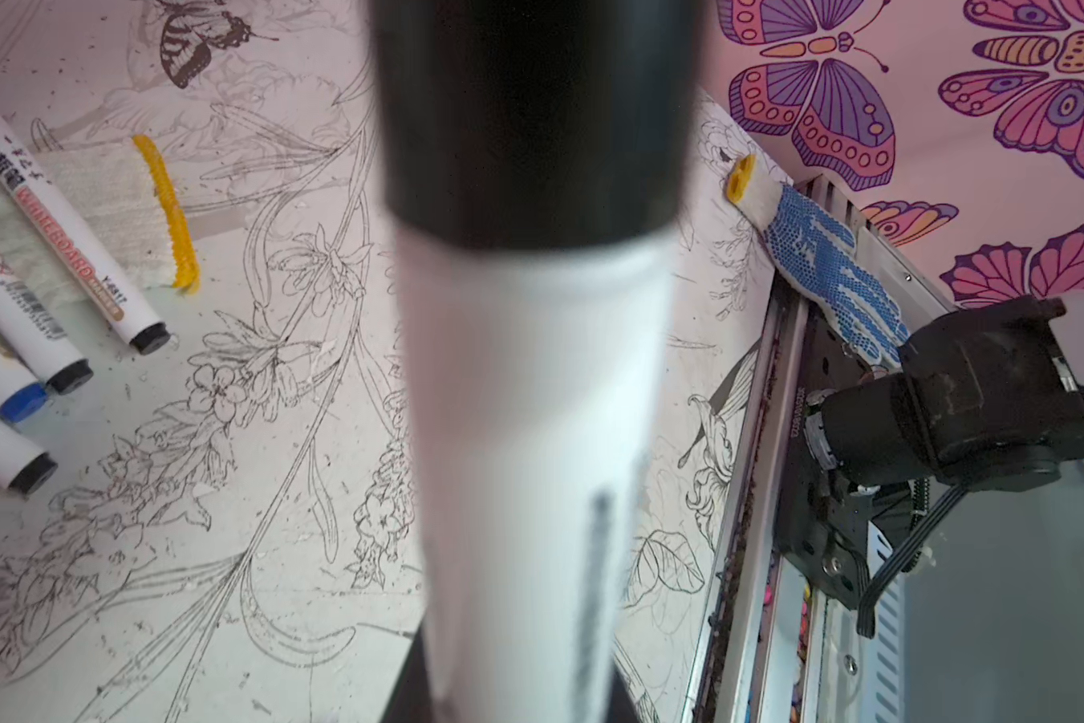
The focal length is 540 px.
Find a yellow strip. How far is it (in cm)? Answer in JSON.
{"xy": [187, 277], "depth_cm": 22.8}
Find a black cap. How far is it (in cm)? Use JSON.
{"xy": [149, 341], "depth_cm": 20.1}
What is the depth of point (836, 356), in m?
0.440
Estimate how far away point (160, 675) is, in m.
0.181
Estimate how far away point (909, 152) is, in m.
0.543
